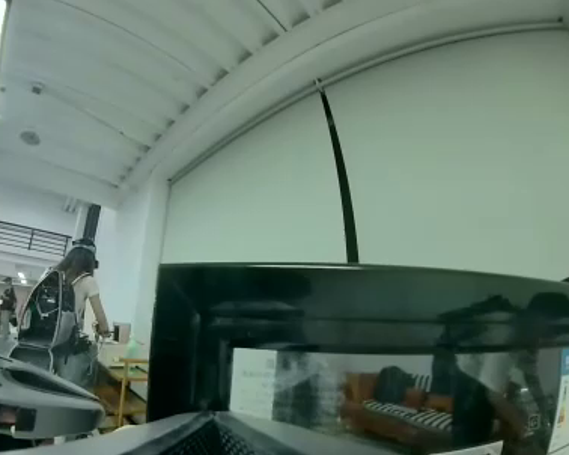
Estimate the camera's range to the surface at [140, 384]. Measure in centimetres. Roughly 119.2 cm.
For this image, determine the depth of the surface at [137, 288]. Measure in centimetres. About 171.4 cm from the camera.
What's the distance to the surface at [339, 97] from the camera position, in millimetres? Close to 1501 mm.
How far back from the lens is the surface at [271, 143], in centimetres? It's about 165.5 cm away.
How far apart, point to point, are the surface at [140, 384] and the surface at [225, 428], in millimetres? 1855 mm or so.
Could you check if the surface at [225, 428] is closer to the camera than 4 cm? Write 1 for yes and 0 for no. 0
